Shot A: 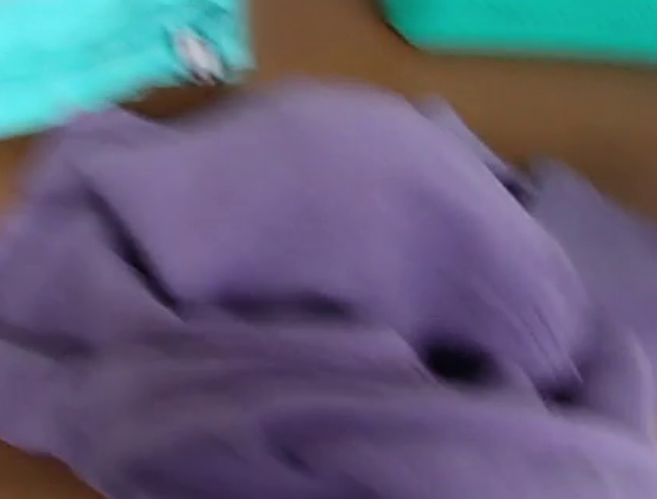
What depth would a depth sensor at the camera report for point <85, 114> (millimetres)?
Roughly 273 mm
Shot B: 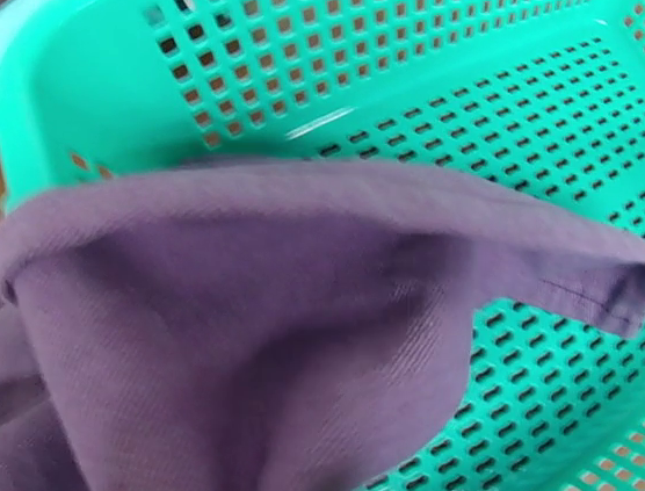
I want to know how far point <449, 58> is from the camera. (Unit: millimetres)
Roughly 226 mm
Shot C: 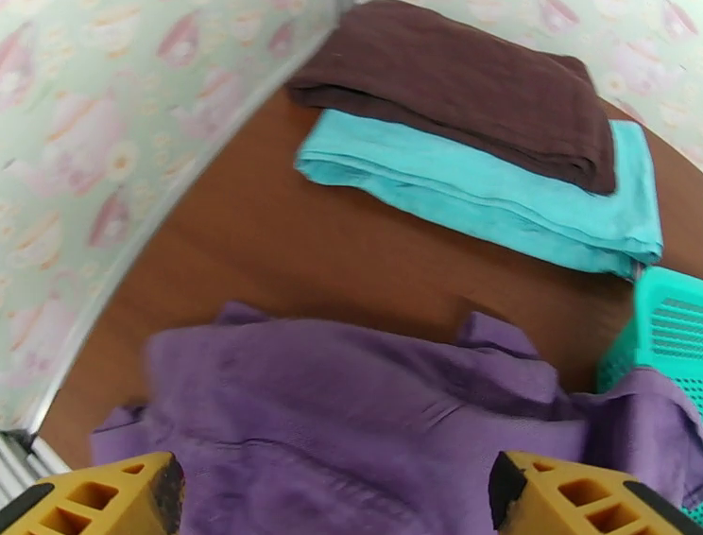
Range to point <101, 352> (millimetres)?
Roughly 277 mm
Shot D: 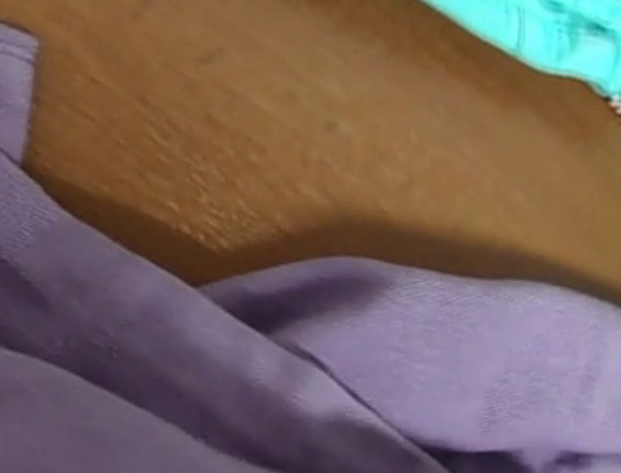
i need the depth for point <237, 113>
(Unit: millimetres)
Roughly 212 mm
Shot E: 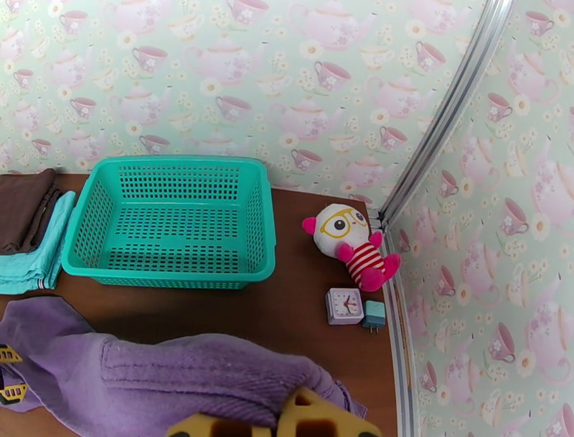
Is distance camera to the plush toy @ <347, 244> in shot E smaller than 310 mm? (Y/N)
N
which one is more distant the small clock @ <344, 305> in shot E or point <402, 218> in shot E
Point <402, 218> in shot E
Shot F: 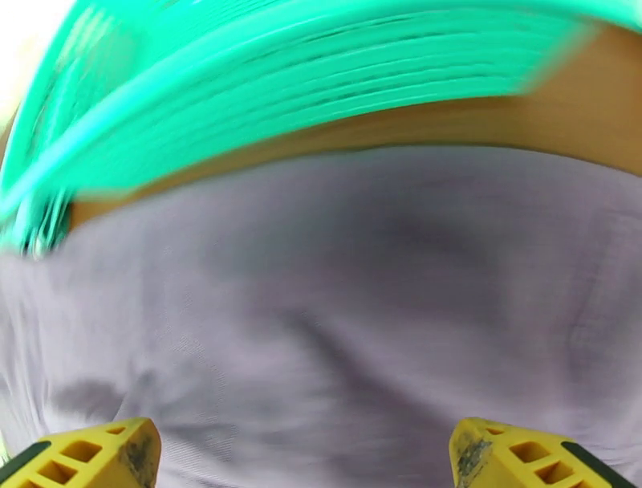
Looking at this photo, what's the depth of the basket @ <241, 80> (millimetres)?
Roughly 100 mm
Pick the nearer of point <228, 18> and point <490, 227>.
Point <490, 227>
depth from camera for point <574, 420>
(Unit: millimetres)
Roughly 113 mm
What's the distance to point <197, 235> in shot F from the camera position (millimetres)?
Roughly 195 mm
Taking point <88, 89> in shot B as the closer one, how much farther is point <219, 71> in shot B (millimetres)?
Roughly 31 mm
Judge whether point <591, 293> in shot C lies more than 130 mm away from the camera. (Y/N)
Y
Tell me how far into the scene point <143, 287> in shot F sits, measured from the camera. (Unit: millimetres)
Roughly 209 mm
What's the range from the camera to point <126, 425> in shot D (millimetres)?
Roughly 153 mm
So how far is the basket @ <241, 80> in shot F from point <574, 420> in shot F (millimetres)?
Roughly 208 mm
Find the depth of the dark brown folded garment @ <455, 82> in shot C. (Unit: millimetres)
Roughly 353 mm
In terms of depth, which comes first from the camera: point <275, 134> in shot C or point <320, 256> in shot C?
Point <320, 256> in shot C
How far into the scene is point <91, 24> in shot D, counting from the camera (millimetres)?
Roughly 194 mm
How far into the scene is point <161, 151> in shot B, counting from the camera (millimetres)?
Roughly 182 mm
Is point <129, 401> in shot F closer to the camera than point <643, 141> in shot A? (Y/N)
Y
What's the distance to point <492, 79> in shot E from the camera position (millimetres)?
Roughly 360 mm
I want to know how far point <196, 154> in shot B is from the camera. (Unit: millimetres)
Roughly 199 mm
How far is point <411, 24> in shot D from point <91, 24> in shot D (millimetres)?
Roughly 105 mm
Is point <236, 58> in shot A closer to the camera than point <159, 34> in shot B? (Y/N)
N
